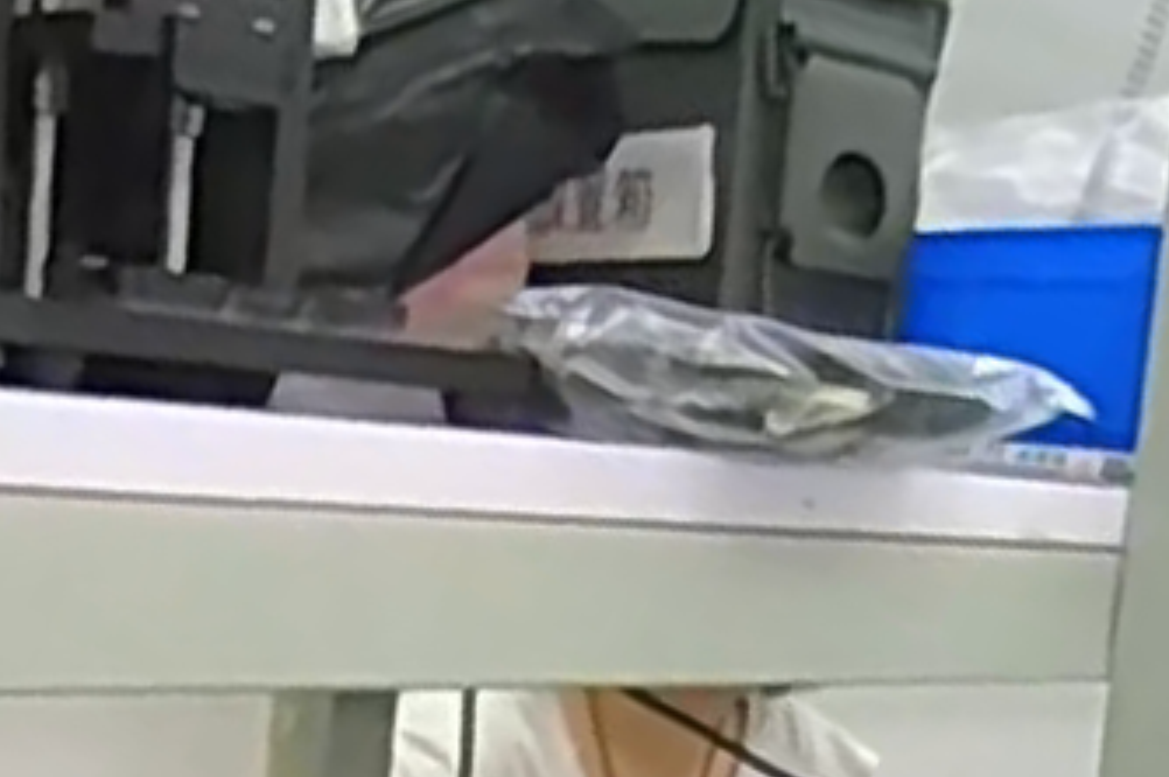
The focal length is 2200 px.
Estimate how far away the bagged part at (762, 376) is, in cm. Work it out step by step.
Edge pixels: (503, 310), (1091, 417)
True size ~ 15.2 cm
Size in the image = sqrt((1091 - 503)**2 + (417 - 310)**2) = 598 px
Distance from the camera = focal length * true size / size in the image = 2200 * 15.2 / 598 = 55.9 cm
